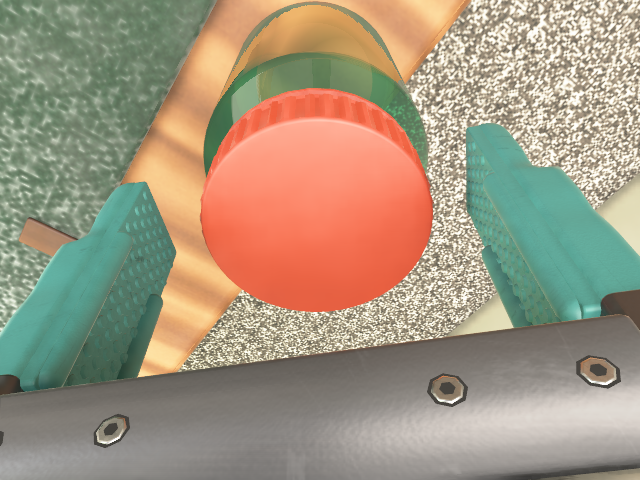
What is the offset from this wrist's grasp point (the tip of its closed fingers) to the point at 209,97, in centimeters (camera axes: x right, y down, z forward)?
(-5.4, -5.9, 10.2)

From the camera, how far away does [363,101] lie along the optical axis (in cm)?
14.4

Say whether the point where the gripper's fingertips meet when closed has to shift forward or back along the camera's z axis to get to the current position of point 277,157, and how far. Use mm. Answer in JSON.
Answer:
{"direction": "back", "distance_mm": 22}

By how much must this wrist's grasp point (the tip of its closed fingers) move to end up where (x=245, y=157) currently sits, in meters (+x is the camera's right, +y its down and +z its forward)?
(-0.017, -0.008, -0.022)

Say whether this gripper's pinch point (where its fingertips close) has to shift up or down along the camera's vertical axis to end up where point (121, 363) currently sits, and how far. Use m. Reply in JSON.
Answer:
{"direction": "down", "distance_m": 0.044}

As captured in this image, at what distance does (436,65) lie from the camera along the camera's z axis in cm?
95.5

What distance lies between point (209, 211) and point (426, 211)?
6.2 cm

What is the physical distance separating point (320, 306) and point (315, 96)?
0.07m

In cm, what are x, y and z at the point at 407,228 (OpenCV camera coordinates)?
(2.6, -0.3, 14.5)

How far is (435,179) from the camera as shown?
1099 mm

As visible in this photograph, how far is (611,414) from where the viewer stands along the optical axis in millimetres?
54

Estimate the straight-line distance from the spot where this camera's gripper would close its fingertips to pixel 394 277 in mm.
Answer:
37

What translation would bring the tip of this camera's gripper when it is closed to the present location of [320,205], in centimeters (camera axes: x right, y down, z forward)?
(0.3, 0.4, -1.3)

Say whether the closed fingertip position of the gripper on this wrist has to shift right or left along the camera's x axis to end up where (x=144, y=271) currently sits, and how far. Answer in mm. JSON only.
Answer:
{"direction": "left", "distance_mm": 46}

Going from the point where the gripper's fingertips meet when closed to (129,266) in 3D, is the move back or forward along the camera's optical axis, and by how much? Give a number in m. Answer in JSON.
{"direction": "back", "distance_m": 0.023}

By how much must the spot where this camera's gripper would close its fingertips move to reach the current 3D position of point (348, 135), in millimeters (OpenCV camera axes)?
(10, -13, -25)

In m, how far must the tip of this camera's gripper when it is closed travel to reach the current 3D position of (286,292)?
0.03

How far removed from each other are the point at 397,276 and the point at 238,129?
6.6 cm

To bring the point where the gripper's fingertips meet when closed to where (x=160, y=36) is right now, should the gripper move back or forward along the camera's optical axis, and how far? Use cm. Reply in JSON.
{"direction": "forward", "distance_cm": 7.7}

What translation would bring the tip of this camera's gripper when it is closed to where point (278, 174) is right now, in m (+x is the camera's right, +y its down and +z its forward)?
(-0.008, -0.004, -0.019)
